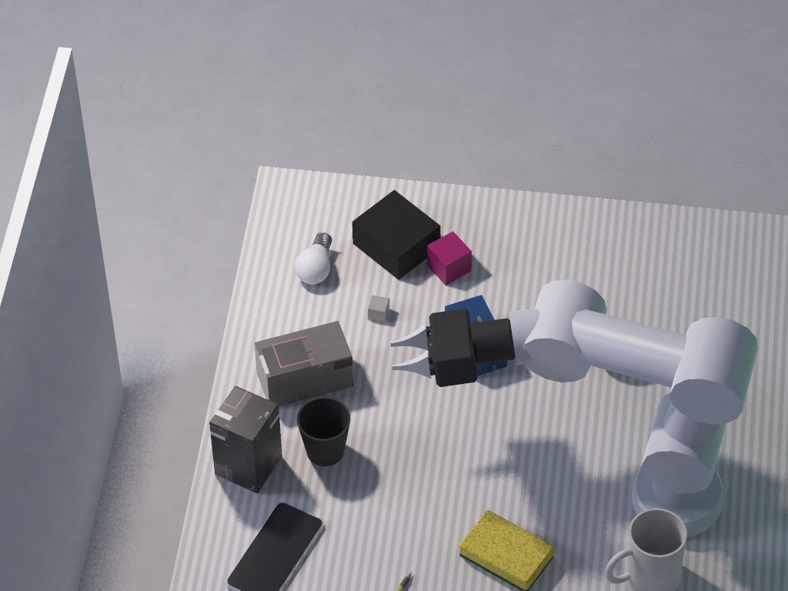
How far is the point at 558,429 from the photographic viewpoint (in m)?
3.771

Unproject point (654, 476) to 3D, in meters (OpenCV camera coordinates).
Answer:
(0.348, 0.242, 3.573)

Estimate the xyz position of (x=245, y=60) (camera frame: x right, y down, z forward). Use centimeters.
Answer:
(-28.4, -44.9, 510.8)

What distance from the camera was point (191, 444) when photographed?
4562mm

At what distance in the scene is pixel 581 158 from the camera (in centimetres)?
495.0

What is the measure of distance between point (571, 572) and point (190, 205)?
1.503 m

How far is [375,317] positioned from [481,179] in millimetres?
1081

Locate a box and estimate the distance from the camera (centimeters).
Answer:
[245,439], 361.1 centimeters

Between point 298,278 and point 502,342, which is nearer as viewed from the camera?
point 502,342

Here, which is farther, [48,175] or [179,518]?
[179,518]

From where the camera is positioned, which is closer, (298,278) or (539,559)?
(539,559)

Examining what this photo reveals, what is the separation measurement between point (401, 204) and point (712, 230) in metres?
0.468

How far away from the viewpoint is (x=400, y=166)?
494.1 centimetres

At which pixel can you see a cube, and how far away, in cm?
[449,258], 390.2 cm

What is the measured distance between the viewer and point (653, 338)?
3.476 metres

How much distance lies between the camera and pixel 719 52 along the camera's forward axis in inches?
201.19

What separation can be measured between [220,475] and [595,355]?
1.864ft

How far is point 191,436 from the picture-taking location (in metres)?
4.572

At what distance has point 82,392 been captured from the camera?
4268mm
